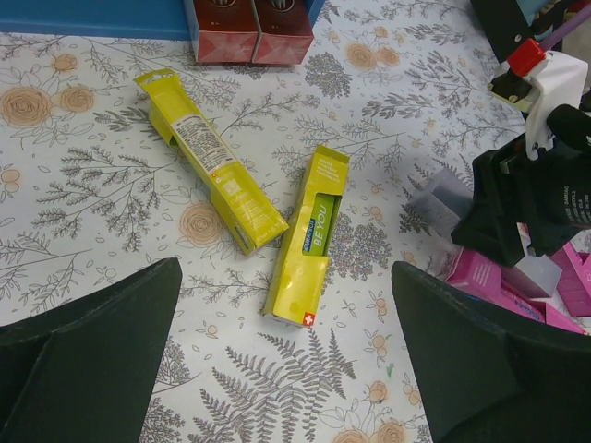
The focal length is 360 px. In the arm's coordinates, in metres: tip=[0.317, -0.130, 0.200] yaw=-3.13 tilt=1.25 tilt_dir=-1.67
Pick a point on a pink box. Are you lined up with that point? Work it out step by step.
Pink box: pixel (575, 281)
Going straight down, the gripper lands at: (221, 315)
Gap right in the picture ~ 0.388 m
Gap up in the picture ~ 0.048 m
Picture right, in the arm's axes = (cos(yaw), sin(yaw)) = (cos(-3.13), sin(-3.13)) = (-1.000, -0.012)
Picture up, in the arm's axes = (-sin(yaw), cos(yaw)) = (0.012, -1.000)
Move = gap right * picture right + gap up * picture up = 0.388 * (-1.000, -0.012) + 0.048 * (0.012, -1.000) = (-0.387, -0.053) m
Goal = tip + move = (0.317, -0.130) + (-0.387, -0.053) = (-0.070, -0.183) m
Length of the move = sqrt((-0.387)**2 + (-0.053)**2) = 0.391 m
Lined up (within 0.02 m)? 0.391 >= 0.02, so no
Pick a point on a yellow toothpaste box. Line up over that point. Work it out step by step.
Yellow toothpaste box: pixel (243, 205)
Going straight down, the gripper lands at: (221, 315)
Gap right in the picture ~ 0.006 m
Gap up in the picture ~ 0.084 m
Picture right, in the arm's axes = (cos(yaw), sin(yaw)) = (cos(-3.13), sin(-3.13)) = (-1.000, -0.012)
Picture up, in the arm's axes = (-sin(yaw), cos(yaw)) = (0.012, -1.000)
Move = gap right * picture right + gap up * picture up = 0.006 * (-1.000, -0.012) + 0.084 * (0.012, -1.000) = (-0.005, -0.084) m
Goal = tip + move = (0.317, -0.130) + (-0.005, -0.084) = (0.312, -0.214) m
Length of the move = sqrt((-0.005)**2 + (-0.084)**2) = 0.084 m
Lined up before moving (within 0.02 m)? 0.084 >= 0.02, so no
